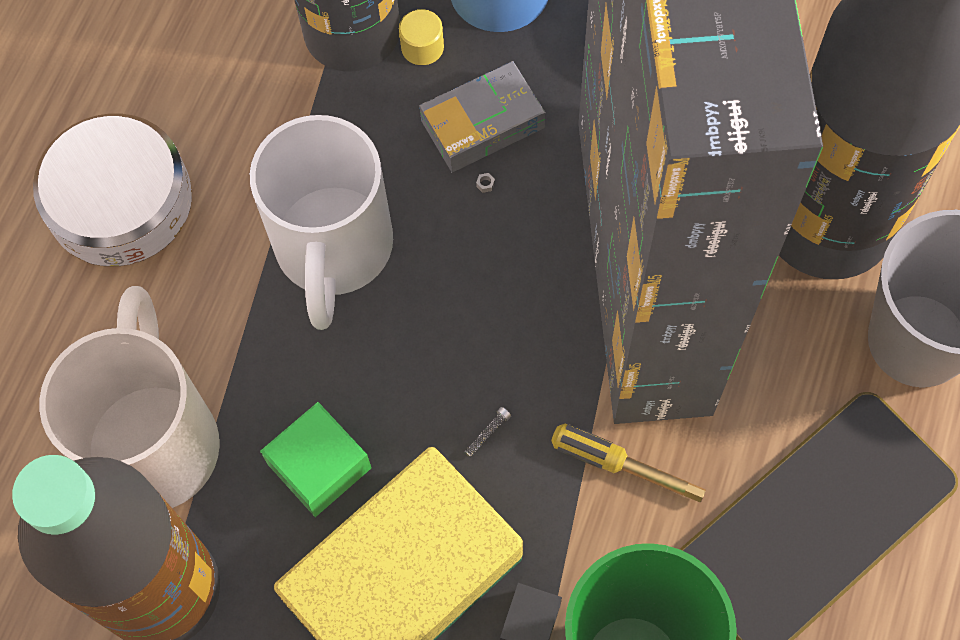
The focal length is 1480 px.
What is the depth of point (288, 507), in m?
0.80
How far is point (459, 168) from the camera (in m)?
0.87
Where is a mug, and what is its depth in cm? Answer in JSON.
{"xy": [131, 404], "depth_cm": 81.9}
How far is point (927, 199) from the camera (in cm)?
85.9
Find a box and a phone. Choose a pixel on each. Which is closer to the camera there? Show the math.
Box: at (482, 116), depth: about 86.2 cm
Phone: at (822, 518), depth: about 78.3 cm
Comparison: 78.3 < 86.2
Closer to the camera: phone
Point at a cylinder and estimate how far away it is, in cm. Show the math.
Pixel: (421, 37)
Edges: (419, 9), (423, 64)
Span in the image = sqrt((423 - 419)^2 + (64 - 9)^2) = 55 px
Actual span: about 3.2 cm
Distance from the camera = focal length * actual span / span in the image = 1480 * 3.2 / 55 = 86.1 cm
